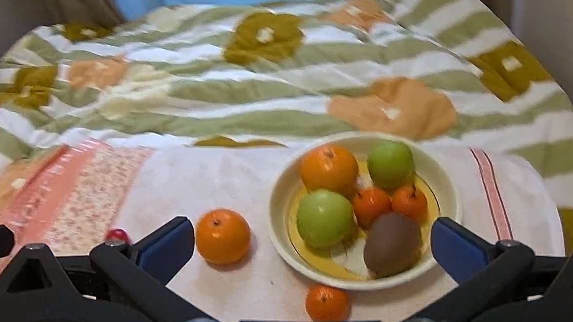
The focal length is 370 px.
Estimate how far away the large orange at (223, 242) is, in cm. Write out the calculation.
Actual size ≈ 5.6 cm
Opposite edges: (223, 208), (223, 265)
Size in pixels = 265 - 208 = 57 px
Distance = focal length × actual size / size in pixels = 370 × 5.6 / 57 = 36.4 cm
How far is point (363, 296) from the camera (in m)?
0.312
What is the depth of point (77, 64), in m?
1.062
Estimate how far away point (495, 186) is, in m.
0.385
